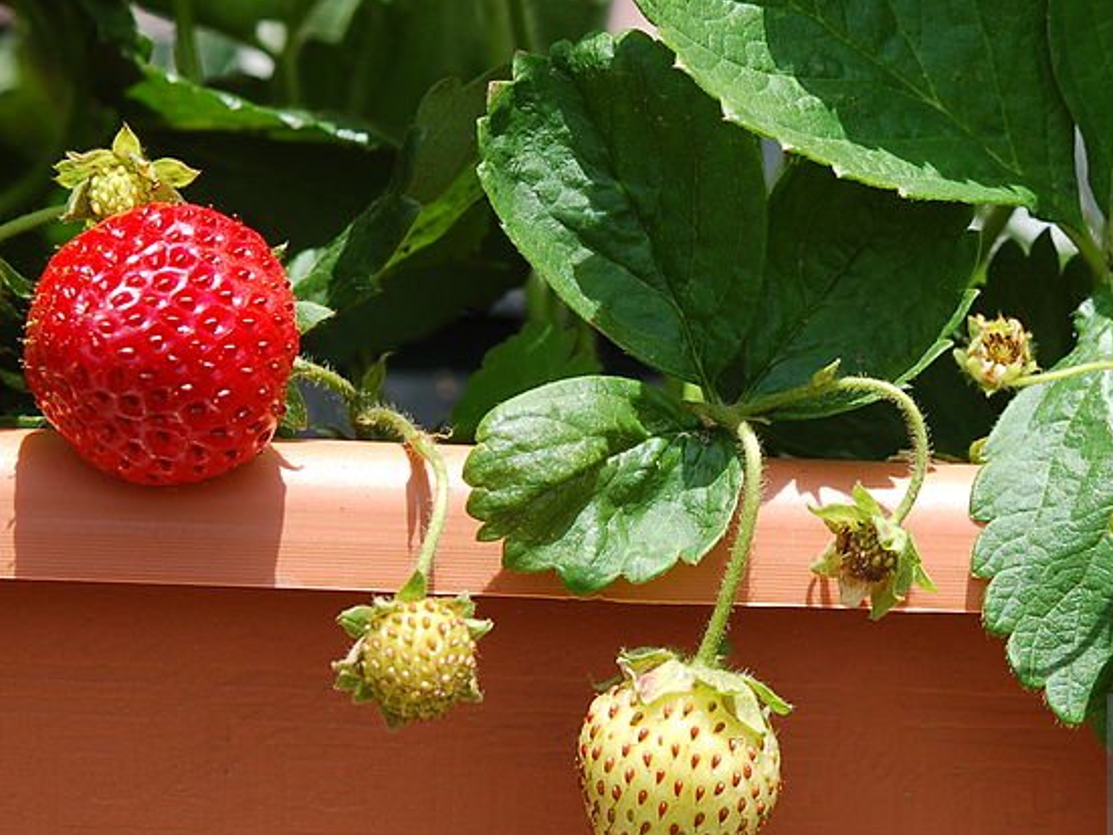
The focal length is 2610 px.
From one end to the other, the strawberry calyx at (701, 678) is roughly 21 mm.
